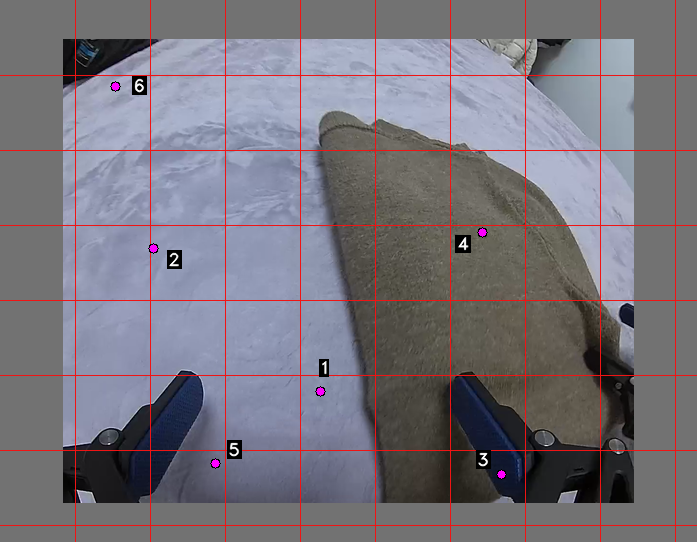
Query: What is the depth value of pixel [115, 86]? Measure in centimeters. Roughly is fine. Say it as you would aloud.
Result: Twenty-six centimetres
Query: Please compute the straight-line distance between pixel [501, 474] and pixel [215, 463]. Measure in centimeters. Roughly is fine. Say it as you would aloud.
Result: Twelve centimetres
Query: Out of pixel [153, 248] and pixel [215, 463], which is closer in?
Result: Pixel [215, 463]
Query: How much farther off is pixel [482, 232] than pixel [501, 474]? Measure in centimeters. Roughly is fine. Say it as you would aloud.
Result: Twelve centimetres
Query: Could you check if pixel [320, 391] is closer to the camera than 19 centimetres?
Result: Yes
